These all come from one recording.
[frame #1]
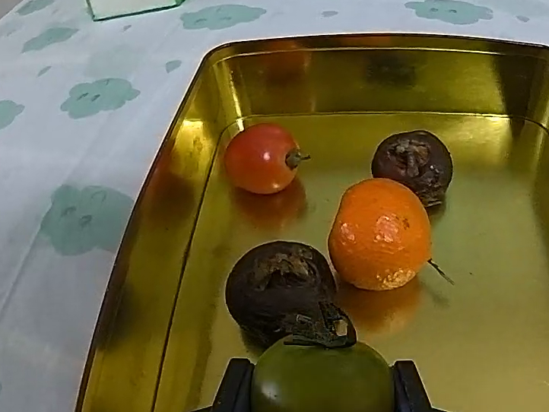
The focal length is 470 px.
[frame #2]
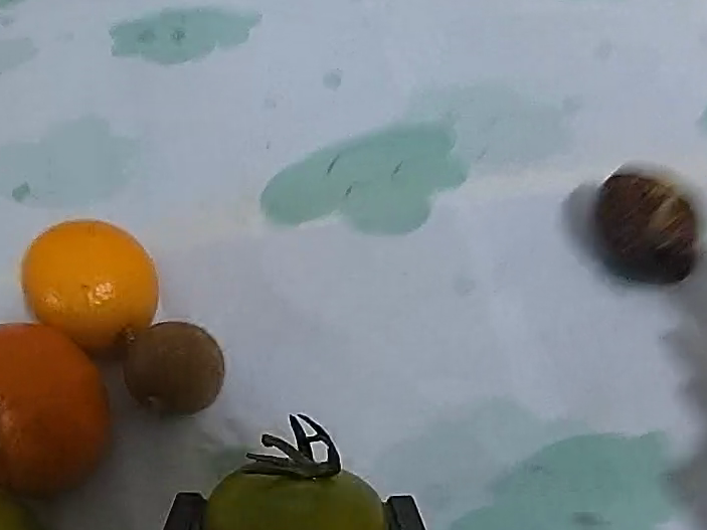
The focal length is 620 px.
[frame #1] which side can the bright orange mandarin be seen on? Right
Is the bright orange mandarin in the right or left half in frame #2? Left
